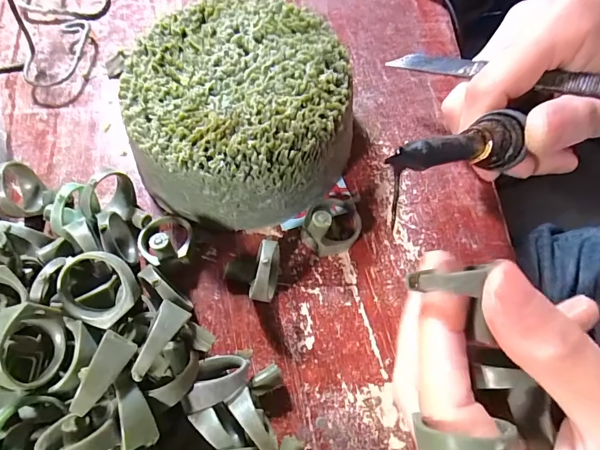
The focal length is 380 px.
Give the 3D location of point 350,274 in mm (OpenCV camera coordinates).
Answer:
(23, 23, 180)

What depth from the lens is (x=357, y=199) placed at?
19.6 centimetres

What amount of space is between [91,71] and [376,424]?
0.24 m

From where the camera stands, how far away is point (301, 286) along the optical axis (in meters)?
0.18

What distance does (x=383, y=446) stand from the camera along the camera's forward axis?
15.1 centimetres

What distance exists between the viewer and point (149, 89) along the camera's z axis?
16.3cm

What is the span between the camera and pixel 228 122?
0.511 feet

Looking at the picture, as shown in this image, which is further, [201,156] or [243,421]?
[201,156]

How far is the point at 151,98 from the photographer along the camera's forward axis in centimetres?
16.3

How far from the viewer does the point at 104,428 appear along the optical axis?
0.11m

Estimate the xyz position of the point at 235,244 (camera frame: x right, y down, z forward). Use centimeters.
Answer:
(-3.1, 1.0, 18.3)

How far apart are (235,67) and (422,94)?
11.1cm

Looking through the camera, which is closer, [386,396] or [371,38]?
[386,396]

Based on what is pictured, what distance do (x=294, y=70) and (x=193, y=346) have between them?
0.12 m

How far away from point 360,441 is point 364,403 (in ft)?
0.05

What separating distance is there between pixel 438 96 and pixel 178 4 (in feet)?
0.56

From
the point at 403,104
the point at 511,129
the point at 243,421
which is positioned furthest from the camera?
the point at 403,104

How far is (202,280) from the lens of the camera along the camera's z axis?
17.5 centimetres

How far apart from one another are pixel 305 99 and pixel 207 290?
0.09 m

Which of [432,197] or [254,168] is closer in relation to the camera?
[254,168]

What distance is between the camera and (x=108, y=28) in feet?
0.77

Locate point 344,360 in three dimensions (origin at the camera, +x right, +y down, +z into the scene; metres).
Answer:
(0.019, 0.058, 0.163)

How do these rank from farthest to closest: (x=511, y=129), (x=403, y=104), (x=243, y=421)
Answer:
1. (x=403, y=104)
2. (x=511, y=129)
3. (x=243, y=421)
